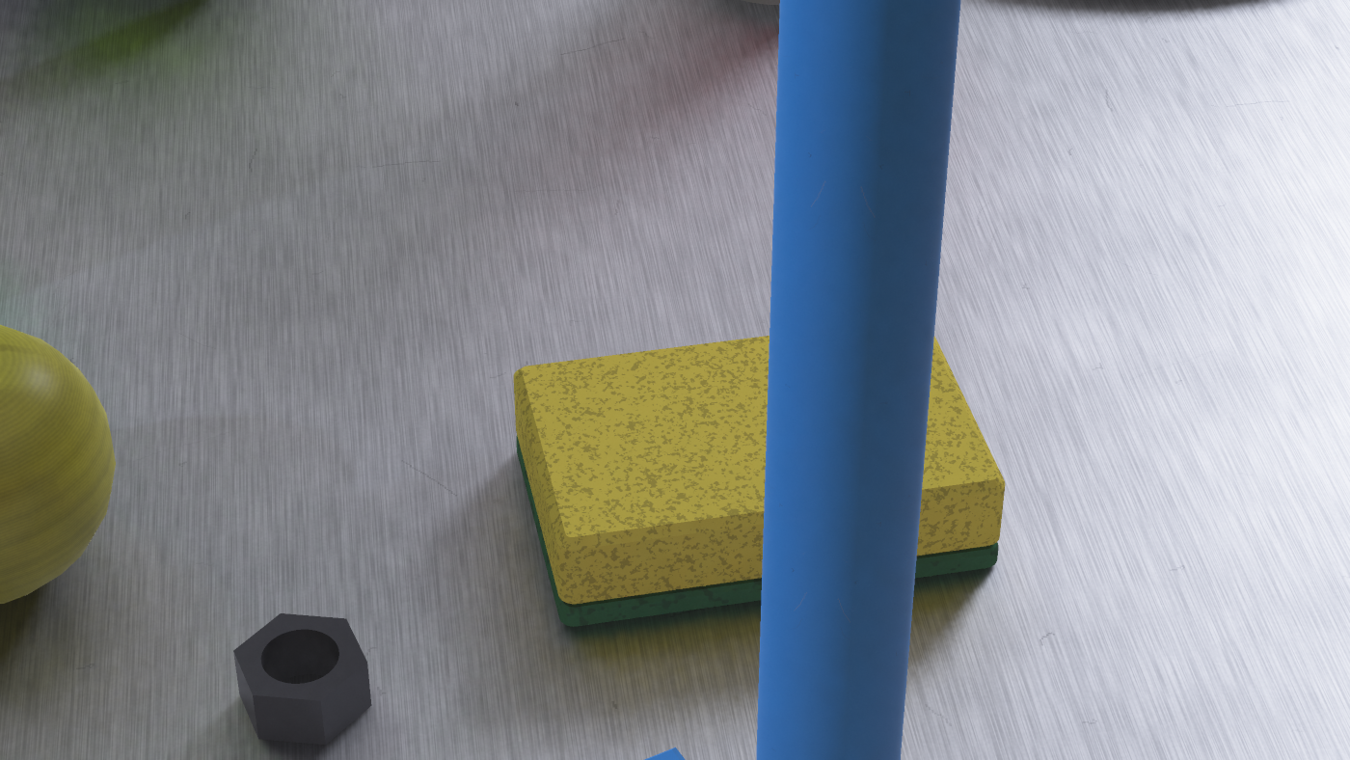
What distance separates the nut near (300, 656) from the camera? Report lengths in centimeters. Reply in plain English. Answer: From the lens, the nut near (300, 656) is about 57.6 centimeters away.
From the camera, how far is the point at (658, 535)? Report lengths in centimeters. Reply in plain English. Answer: Seen from the camera, the point at (658, 535) lies at a depth of 57.9 centimeters.
what's the real distance the nut near (300, 656) to the point at (658, 535)
Report lengths in centimeters. Reply in plain English. Answer: The nut near (300, 656) and the point at (658, 535) sit about 8.3 centimeters from each other.
Need the camera-distance difference: the point at (49, 536) minus the point at (868, 637). Report lengths in centimeters. Reply in plain English. Answer: How much farther the point at (49, 536) is than the point at (868, 637) from the camera: 16.4 centimeters.
The point at (992, 481) is it farther from camera than the point at (33, 243)? Answer yes or no. Answer: No.
Along the viewing direction, how far away is the point at (551, 423)? Report lengths in centimeters. Reply in plain English. Answer: The image puts the point at (551, 423) at a depth of 60.8 centimeters.
Estimate the distance between the camera and the point at (856, 692). Report lengths in centimeters. Reply in plain English. Answer: The image puts the point at (856, 692) at a depth of 41.4 centimeters.
